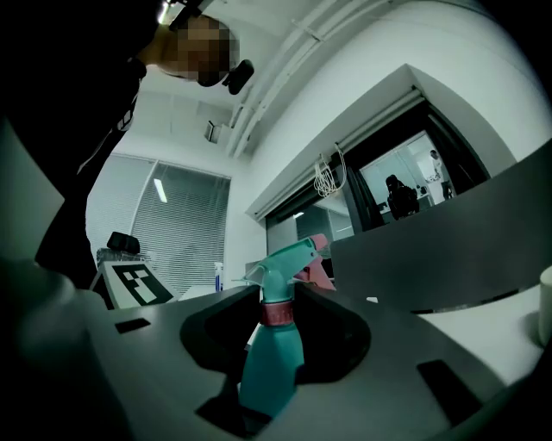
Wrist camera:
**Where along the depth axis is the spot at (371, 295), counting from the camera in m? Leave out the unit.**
0.30

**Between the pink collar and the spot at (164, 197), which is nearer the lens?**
pink collar

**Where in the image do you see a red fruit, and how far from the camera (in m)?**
No red fruit visible

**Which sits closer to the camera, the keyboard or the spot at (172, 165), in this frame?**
Not in view

